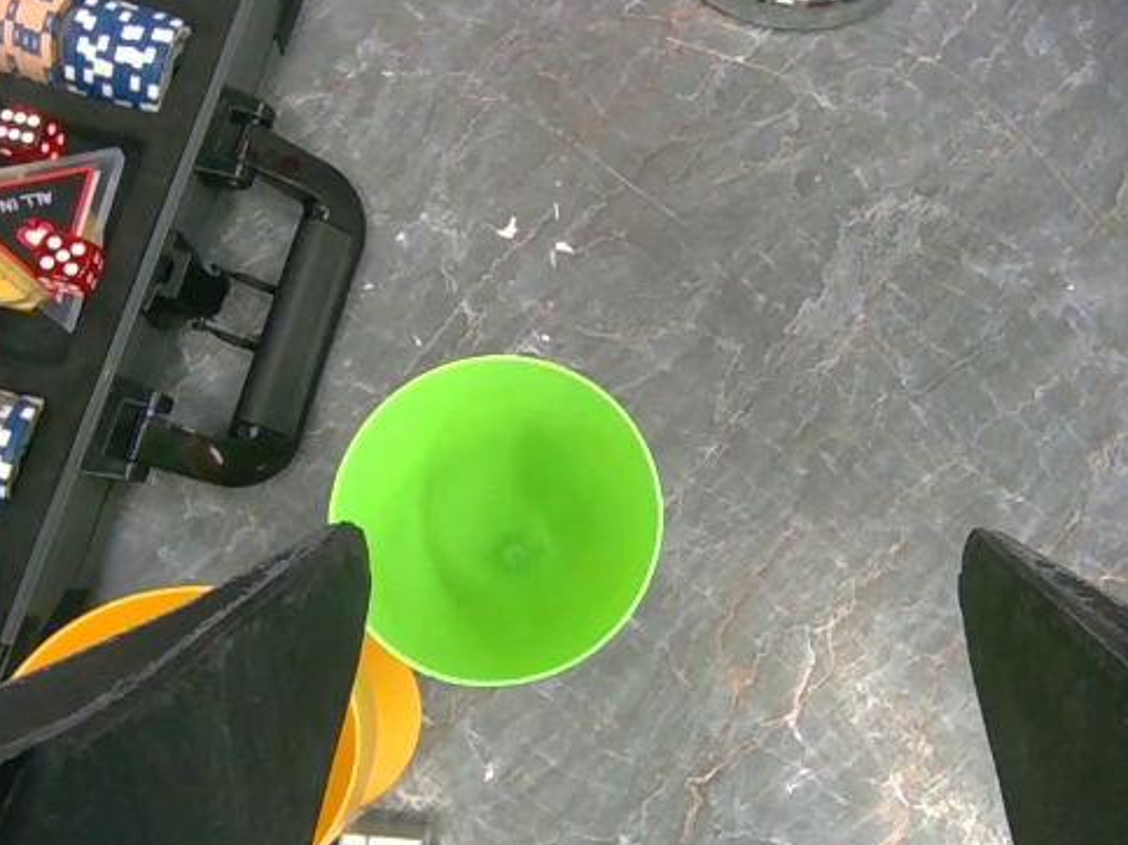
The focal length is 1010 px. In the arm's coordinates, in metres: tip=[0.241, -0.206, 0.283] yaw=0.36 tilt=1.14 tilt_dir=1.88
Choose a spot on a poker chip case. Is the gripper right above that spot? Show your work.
Poker chip case: at (202, 148)
Going straight down, the gripper lands at: (603, 647)
Error right in the picture: about -0.157 m
Error up in the picture: about 0.183 m
Picture right, in the arm's axes = (cos(yaw), sin(yaw)) = (cos(0.36), sin(0.36)) = (0.936, 0.352)
Picture up, in the arm's axes = (-sin(yaw), cos(yaw)) = (-0.352, 0.936)
Move = error right * picture right + error up * picture up = -0.157 * (0.936, 0.352) + 0.183 * (-0.352, 0.936) = (-0.211, 0.116) m
New position = tip + move = (0.241, -0.206) + (-0.211, 0.116) = (0.030, -0.090) m
Length of the move = sqrt((-0.211)^2 + 0.116^2) = 0.241 m
Lined up (within 0.02 m)? 0.241 >= 0.02, so no
